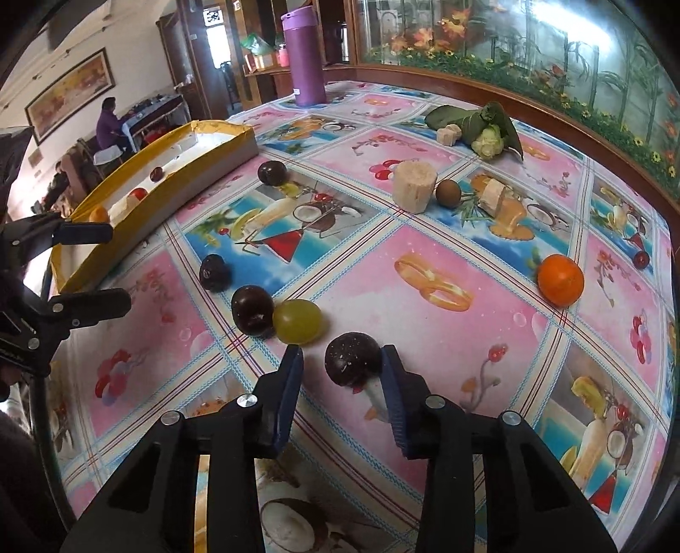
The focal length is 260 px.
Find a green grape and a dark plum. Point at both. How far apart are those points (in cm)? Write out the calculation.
Green grape: at (297, 320), depth ≈ 12.4 cm
Dark plum: at (252, 310), depth ≈ 12.6 cm
Gap in the image plane ≈ 2.4 cm
Depth gap = 12.6 - 12.4 = 0.2 cm
Total distance = √(gap in the image plane² + depth gap²) = √(2.4² + 0.2²) = 2.4 cm
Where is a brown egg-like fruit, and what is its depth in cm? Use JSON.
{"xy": [448, 193], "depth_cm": 17.9}
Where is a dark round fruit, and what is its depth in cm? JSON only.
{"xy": [352, 359], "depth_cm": 11.0}
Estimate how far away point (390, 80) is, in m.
1.006
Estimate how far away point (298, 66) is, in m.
0.361
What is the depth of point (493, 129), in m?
0.220
